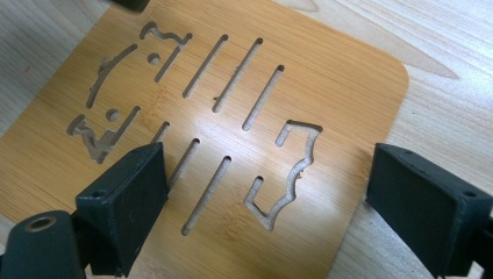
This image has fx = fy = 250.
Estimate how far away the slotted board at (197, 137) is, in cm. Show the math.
Real size ≈ 14.2 cm
Edges: (55, 75), (354, 206)
Size in pixels = √((354 − 55)² + (206 − 75)²) = 326 px
Depth = focal length × real size ÷ size in pixels = 250 × 14.2 ÷ 326 = 10.9 cm
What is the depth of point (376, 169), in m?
0.083
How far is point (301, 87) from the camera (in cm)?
11.2
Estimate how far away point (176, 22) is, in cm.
12.1
